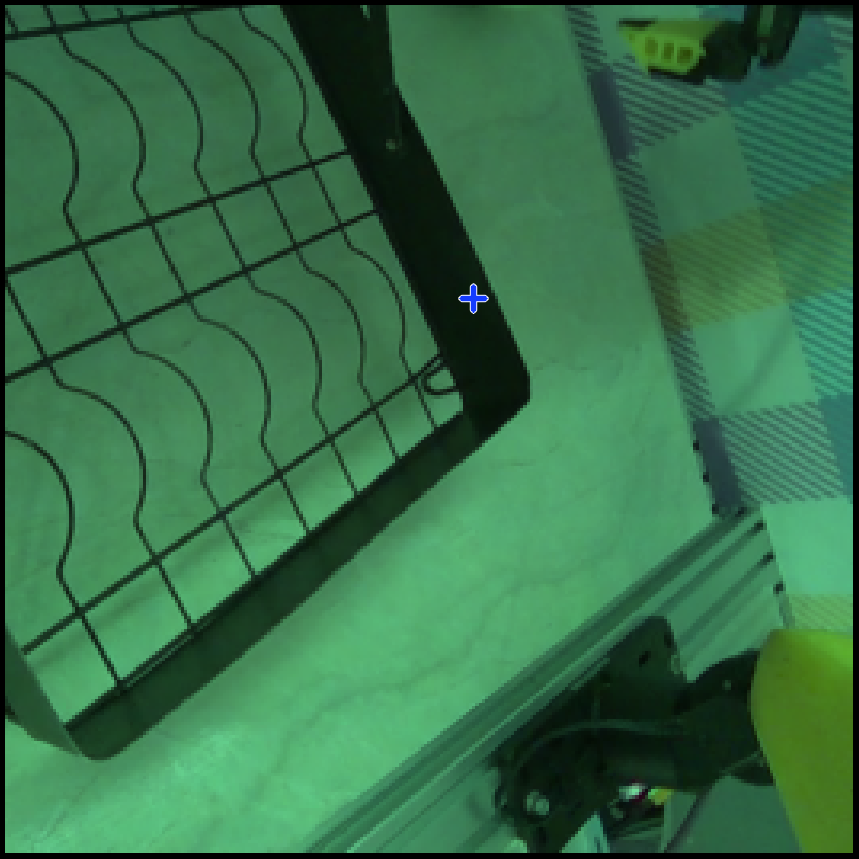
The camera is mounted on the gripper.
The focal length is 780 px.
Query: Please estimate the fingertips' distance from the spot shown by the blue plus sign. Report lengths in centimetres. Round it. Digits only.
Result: 34
